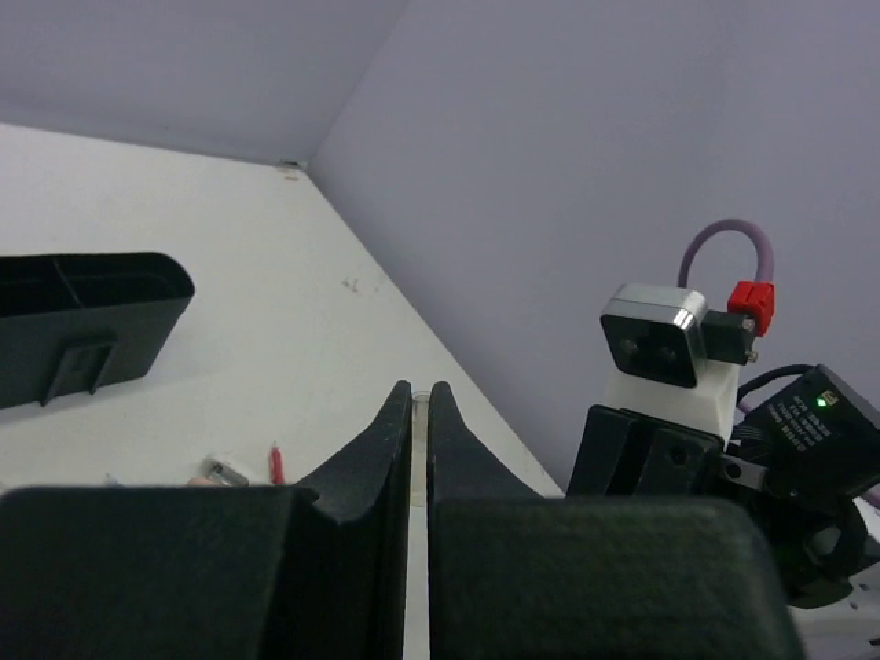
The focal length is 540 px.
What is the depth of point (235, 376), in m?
0.51
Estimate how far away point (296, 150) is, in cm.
90.4
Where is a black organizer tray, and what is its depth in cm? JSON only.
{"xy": [83, 323], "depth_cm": 34.7}
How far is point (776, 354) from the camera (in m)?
0.62
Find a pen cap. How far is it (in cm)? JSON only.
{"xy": [418, 413], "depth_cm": 12.6}
